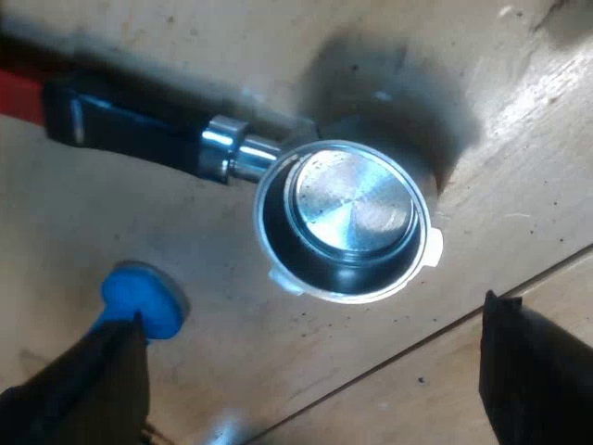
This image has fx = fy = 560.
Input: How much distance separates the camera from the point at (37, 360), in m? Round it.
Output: Looks like 0.45 metres.
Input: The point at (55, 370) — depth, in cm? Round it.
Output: The depth is 8 centimetres.
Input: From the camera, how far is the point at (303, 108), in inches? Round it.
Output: About 8 inches.
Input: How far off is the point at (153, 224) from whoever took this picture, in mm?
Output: About 287 millimetres.
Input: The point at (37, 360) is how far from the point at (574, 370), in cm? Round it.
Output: I'd say 46 centimetres.
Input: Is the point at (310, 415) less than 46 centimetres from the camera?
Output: Yes
